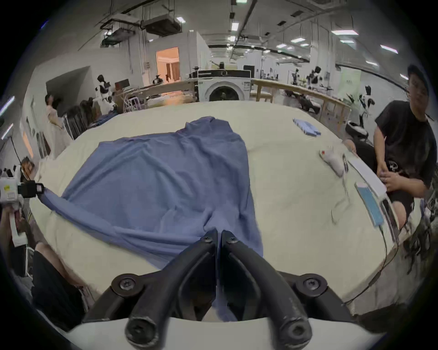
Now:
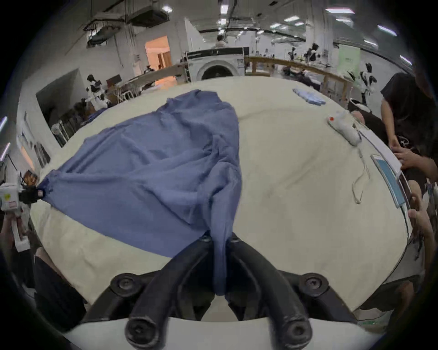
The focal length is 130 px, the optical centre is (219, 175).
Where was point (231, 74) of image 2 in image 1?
[237, 95]
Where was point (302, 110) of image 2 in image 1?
[299, 143]
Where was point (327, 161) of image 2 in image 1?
[314, 190]
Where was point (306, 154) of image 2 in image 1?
[298, 184]
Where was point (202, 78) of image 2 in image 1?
[210, 97]
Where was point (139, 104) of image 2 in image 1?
[153, 119]
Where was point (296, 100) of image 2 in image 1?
[295, 131]
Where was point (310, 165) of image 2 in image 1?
[300, 193]
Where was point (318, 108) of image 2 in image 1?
[314, 139]
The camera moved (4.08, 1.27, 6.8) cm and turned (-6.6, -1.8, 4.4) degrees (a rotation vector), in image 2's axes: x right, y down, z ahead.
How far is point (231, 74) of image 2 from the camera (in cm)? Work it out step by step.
Match in image 1: (237, 95)
Lens distortion: too large to triangulate
Depth by eye ≈ 111.1 cm
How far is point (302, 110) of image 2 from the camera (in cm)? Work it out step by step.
Match in image 1: (299, 143)
Lens distortion: too large to triangulate
Depth by eye ≈ 31.5 cm
